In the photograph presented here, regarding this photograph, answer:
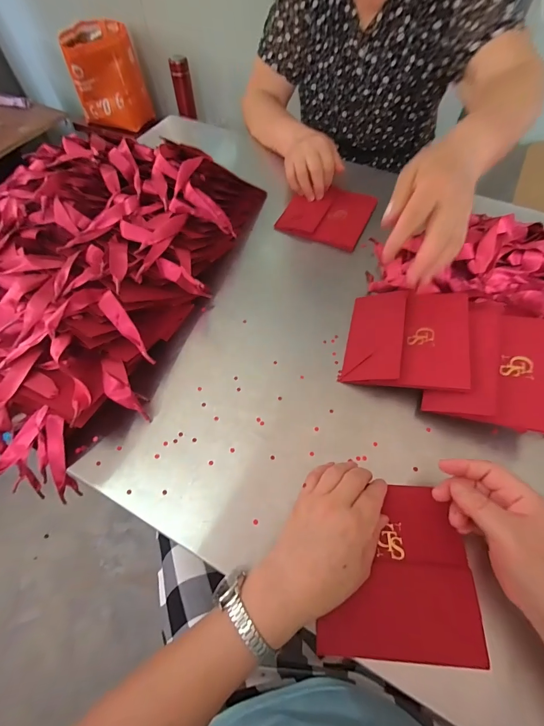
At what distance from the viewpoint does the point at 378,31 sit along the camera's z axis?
0.611m

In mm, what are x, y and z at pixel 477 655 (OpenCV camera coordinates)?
(169, 241, 271)

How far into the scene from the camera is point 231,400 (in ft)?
1.312

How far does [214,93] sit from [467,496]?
1.541 metres

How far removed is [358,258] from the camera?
1.719ft

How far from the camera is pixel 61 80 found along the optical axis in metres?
1.559

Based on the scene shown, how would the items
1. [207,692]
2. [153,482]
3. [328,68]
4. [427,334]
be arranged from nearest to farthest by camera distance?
1. [207,692]
2. [153,482]
3. [427,334]
4. [328,68]

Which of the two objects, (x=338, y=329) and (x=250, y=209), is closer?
(x=338, y=329)

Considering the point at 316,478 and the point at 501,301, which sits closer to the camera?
the point at 316,478

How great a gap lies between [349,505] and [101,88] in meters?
1.573

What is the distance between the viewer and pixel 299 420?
0.387m

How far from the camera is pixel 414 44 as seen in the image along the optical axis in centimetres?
58.8

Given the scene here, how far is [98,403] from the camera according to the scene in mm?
355

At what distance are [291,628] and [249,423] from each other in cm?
19.1

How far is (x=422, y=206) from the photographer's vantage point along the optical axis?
0.333m

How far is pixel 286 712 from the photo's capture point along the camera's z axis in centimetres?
32.3

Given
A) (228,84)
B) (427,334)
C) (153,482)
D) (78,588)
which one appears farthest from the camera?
(228,84)

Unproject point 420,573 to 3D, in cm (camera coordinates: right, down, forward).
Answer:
(13.7, 19.4, 30.4)

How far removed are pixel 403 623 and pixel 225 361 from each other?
1.063 feet

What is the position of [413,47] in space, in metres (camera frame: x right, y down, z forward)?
(0.255, -0.567, 0.592)

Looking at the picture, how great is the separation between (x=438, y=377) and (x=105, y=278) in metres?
0.401

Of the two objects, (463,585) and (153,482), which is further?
(153,482)

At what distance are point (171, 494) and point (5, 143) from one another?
61.64 inches
